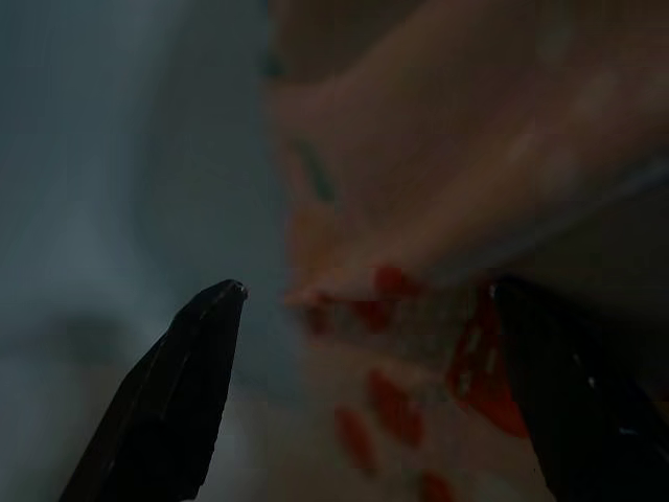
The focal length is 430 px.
Question: How far away does the spot at pixel x=107, y=420 sit from the point where this was shot?
Answer: Close to 2.6in.

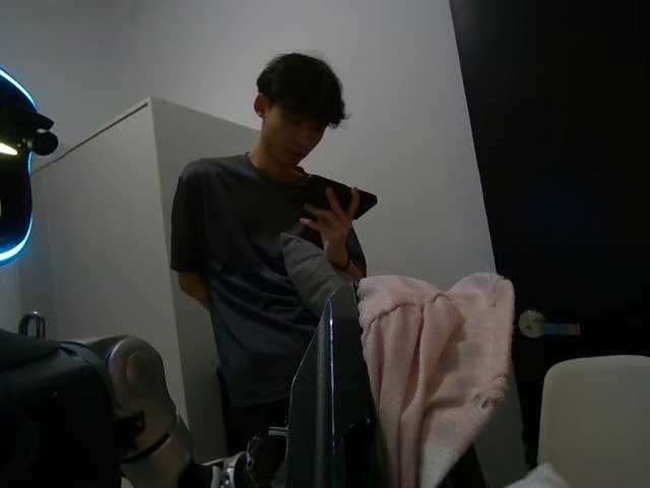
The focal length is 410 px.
Question: How far away does the spot at pixel x=343, y=257 sit from the point where this was shot?
Answer: Close to 34.2in.

